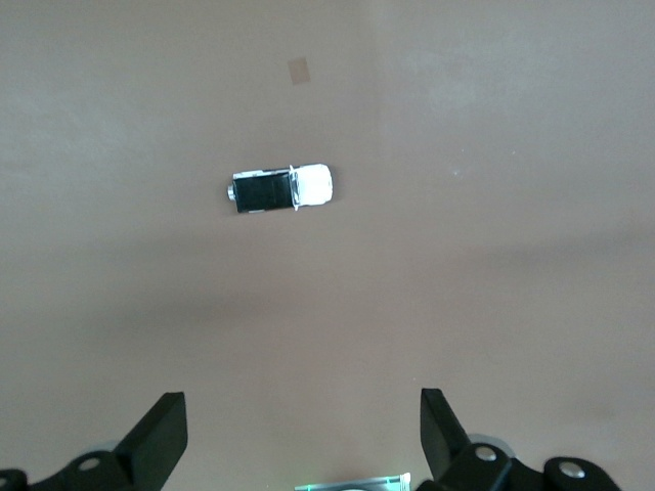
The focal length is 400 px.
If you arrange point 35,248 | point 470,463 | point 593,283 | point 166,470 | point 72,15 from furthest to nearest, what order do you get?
point 593,283 → point 35,248 → point 72,15 → point 166,470 → point 470,463

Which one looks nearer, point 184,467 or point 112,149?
point 112,149

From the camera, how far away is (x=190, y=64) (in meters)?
0.495

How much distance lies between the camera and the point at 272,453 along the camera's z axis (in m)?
0.640

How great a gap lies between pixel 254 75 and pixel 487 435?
0.650 meters

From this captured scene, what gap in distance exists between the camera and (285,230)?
0.552 metres

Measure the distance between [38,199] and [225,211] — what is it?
0.823 ft

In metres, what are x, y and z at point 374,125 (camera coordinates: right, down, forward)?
(0.057, -0.164, 0.520)

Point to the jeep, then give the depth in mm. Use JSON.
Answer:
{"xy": [281, 189], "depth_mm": 508}

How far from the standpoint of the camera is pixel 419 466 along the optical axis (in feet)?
2.153

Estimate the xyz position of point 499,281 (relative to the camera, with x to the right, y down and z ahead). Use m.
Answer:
(0.248, 0.047, 0.579)

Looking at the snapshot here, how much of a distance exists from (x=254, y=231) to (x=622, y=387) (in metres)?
0.630

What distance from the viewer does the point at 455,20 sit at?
1.612ft

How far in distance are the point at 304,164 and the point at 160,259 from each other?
9.54 inches

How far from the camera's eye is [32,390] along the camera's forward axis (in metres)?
0.597

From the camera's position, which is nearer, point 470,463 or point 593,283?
point 470,463

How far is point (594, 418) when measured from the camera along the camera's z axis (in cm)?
64.4

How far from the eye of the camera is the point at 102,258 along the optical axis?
0.552m
